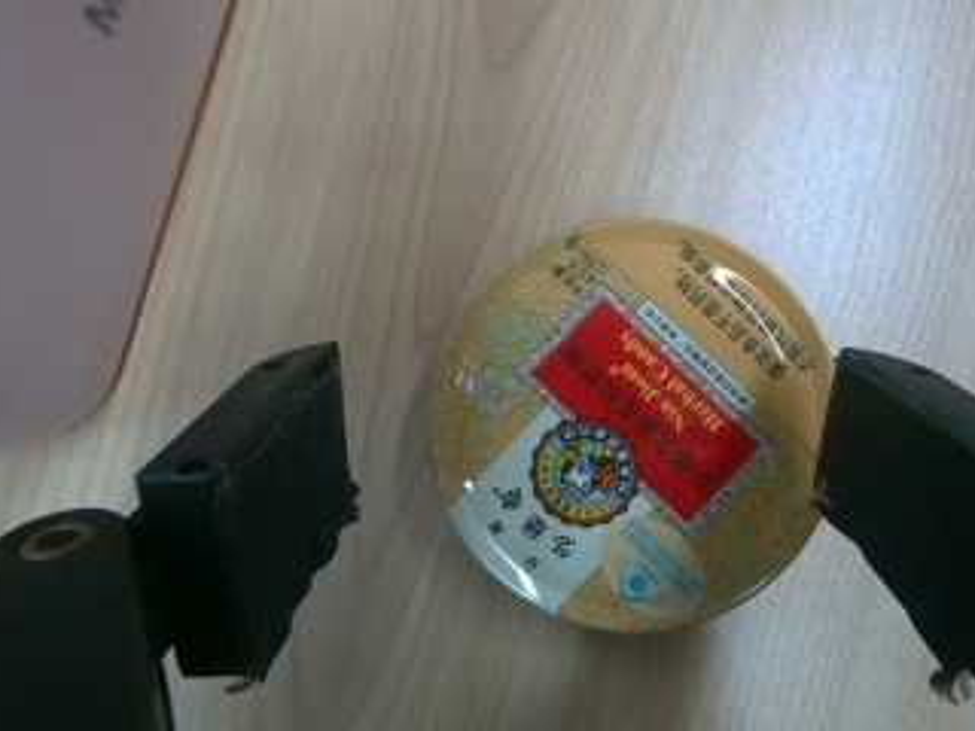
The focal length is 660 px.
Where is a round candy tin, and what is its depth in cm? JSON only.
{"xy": [629, 400], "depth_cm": 11.1}
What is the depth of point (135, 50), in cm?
11.3
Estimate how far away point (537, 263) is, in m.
0.11
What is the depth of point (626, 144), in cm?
13.6
